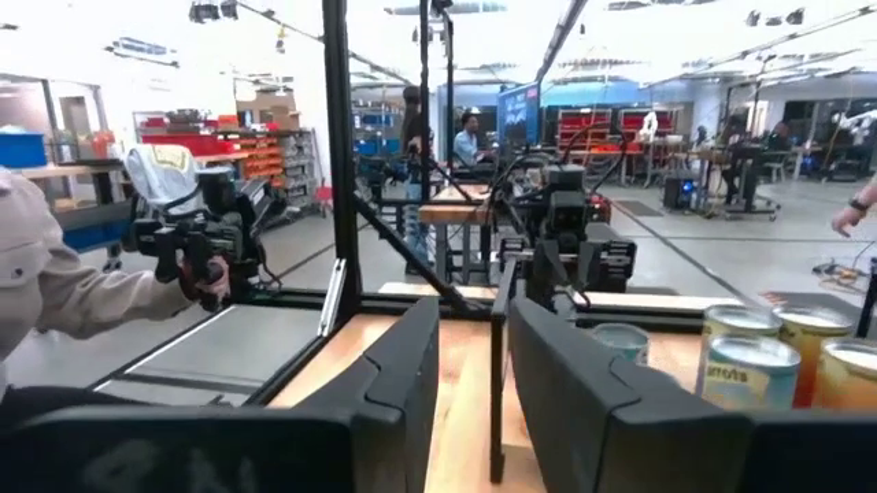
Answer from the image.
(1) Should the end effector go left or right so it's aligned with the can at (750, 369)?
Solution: right
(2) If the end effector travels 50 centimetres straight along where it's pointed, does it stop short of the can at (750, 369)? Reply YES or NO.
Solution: NO
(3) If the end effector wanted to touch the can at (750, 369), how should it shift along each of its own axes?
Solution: 25.3 centimetres to the right, 17.0 centimetres down, 21.2 centimetres forward
